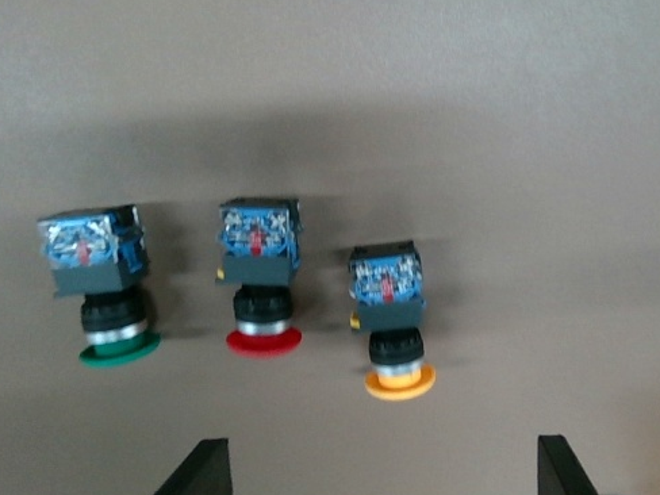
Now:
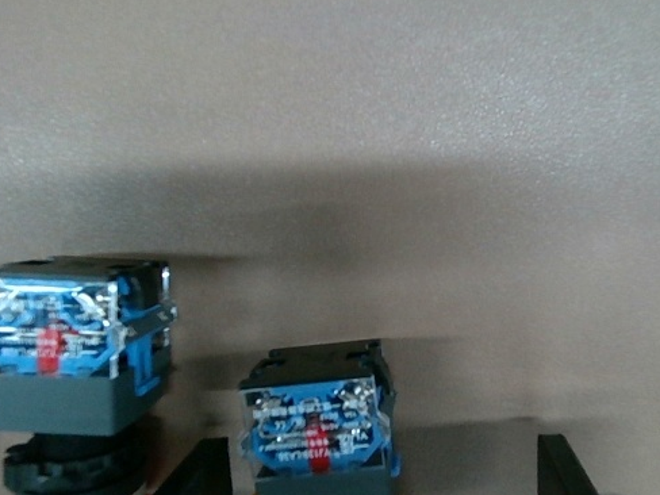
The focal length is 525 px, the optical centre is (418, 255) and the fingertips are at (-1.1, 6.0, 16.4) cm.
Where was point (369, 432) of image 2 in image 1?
[412, 282]
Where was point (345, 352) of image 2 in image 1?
[396, 245]
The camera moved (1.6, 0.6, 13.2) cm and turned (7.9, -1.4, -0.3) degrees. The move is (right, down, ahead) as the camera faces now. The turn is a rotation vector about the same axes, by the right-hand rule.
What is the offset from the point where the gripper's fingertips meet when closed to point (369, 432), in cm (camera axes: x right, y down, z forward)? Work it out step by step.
Same point in image 1: (412, 282)
Lens distortion: small
With the camera's turn undone = (412, 282) rotated by (-7.9, 1.4, 0.3) degrees = (425, 356)
Parallax in y = 356 - 432 = -76 px
Pixels from centre = 356 - 255 = 101 px
Depth = (focal length × move down - pixels from centre × move ahead) / parallax = (525 × 0.6 - 101 × 13.2) / (-76) = (315 - 1333.2) / (-76) = -1018.2 / (-76) = 13.4 cm
Right of the camera = (x - centre x) × depth / focal length = (369 - 418) × 13.4 / 525 = -1.3 cm
Down from the camera = (y - centre y) × depth / focal length = (432 - 255) × 13.4 / 525 = 4.5 cm
From the fingertips = (right, down, depth) - fingertips = (-1.3, 4.5, 13.4) - (-1.1, 6.0, 16.4) = (-0.2, -1.5, -3.0) cm
Between the fingers? maybe
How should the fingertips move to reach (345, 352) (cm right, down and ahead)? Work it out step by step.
Same point in image 1: (396, 245)
Lens distortion: small
With the camera's turn undone = (396, 245) rotated by (-7.9, 1.4, 0.3) degrees = (409, 318)
Parallax in x = 409 - 345 = 64 px
Pixels from centre = 409 - 418 = -9 px
Depth = (focal length × move right - pixels from centre × move ahead) / parallax = (525 × 1.6 - (-9) × 13.2) / 64 = (840 - (-118.8)) / 64 = 958.8 / 64 = 15.0 cm
Right of the camera = (x - centre x) × depth / focal length = (345 - 418) × 15.0 / 525 = -2.1 cm
Down from the camera = (y - centre y) × depth / focal length = (352 - 255) × 15.0 / 525 = 2.8 cm
From the fingertips = (right, down, depth) - fingertips = (-2.1, 2.8, 15.0) - (-1.1, 6.0, 16.4) = (-1.0, -3.2, -1.4) cm
Between the fingers? no
